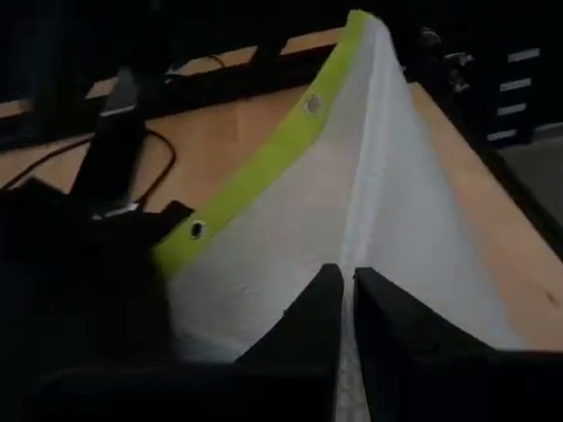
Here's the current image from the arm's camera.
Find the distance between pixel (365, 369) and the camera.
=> 8.3 centimetres
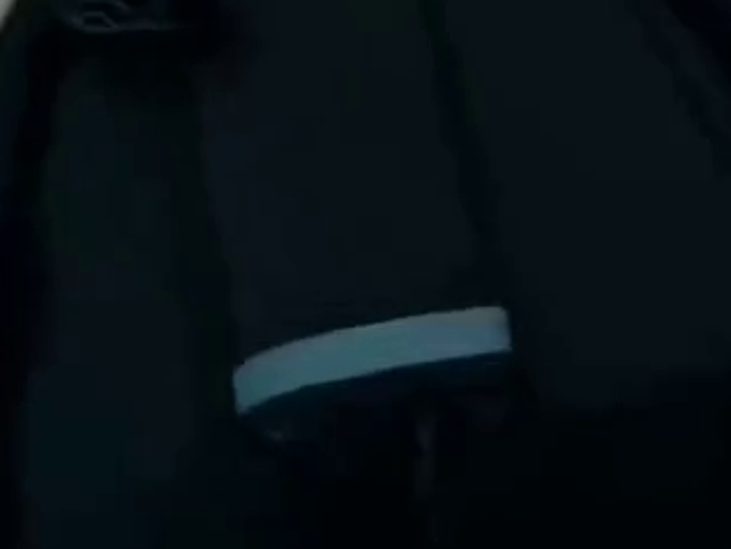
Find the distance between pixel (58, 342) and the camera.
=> 20.7 centimetres
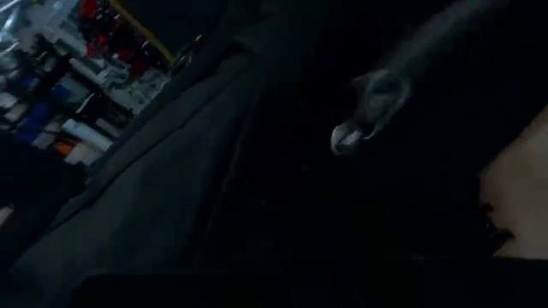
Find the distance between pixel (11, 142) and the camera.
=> 267.1 centimetres
